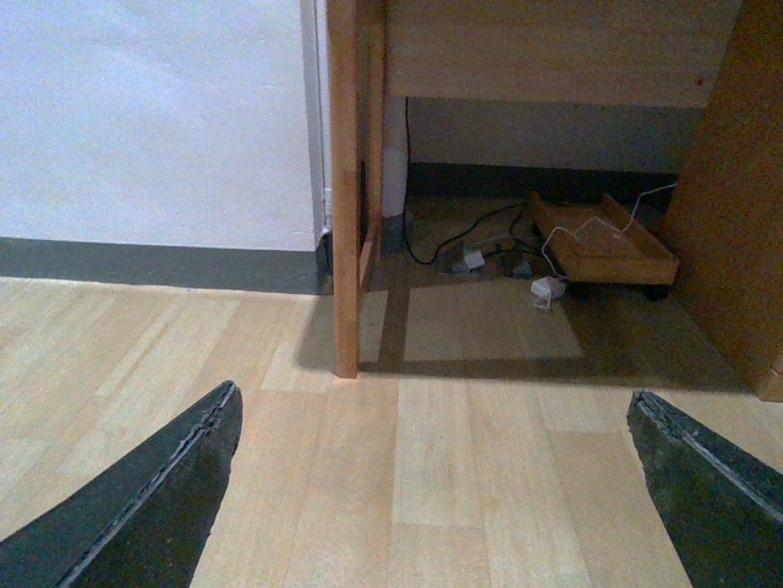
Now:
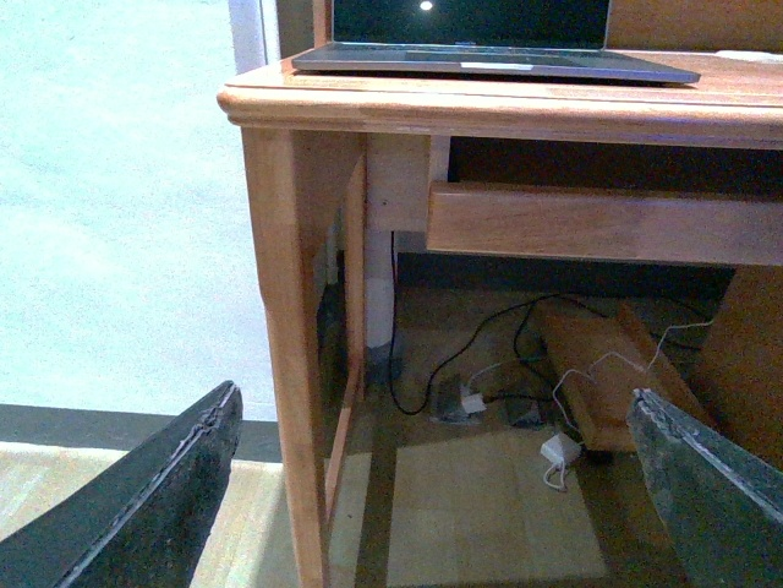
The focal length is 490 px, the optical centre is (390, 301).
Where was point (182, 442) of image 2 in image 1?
on the gripper
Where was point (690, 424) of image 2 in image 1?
on the gripper
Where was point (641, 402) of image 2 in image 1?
on the gripper
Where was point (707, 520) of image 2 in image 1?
on the gripper
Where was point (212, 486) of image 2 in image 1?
on the gripper
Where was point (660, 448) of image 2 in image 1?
on the gripper
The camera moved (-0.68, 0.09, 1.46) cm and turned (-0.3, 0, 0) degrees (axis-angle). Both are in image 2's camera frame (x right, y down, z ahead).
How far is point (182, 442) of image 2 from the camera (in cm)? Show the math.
In image 1: it moves with the camera, so can't triangulate
Estimated depth ≈ 7.8 cm
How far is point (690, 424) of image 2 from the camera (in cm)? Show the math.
In image 1: it moves with the camera, so can't triangulate
Estimated depth ≈ 8.6 cm
